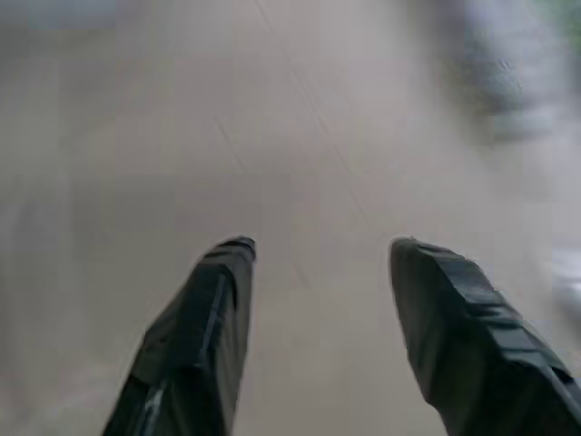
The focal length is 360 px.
From where the picture was taken, the point at (236, 254) is about 0.084m away.
From where the picture was taken, the point at (232, 300) is about 0.071m away.
From where the picture was taken, the point at (547, 351) is about 0.061m away.
From where the picture was taken, the point at (199, 267) is about 0.073m away.
From where the picture was taken, the point at (233, 375) is about 0.070m away.
